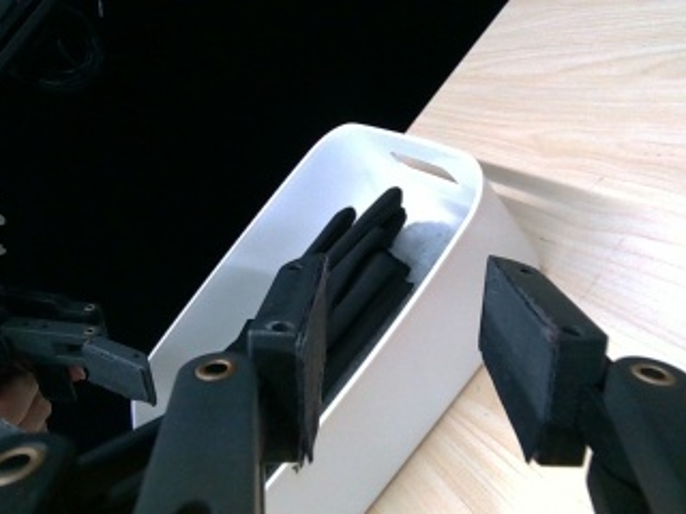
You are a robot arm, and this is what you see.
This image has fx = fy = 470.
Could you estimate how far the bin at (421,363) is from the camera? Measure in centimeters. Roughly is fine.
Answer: 24 centimeters
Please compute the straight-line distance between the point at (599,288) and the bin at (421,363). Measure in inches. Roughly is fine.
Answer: 4 inches
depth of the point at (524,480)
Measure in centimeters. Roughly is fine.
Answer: 23 centimeters
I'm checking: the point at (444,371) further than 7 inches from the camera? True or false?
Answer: true
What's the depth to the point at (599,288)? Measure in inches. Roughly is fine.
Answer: 10 inches
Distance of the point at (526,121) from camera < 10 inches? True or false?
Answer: false
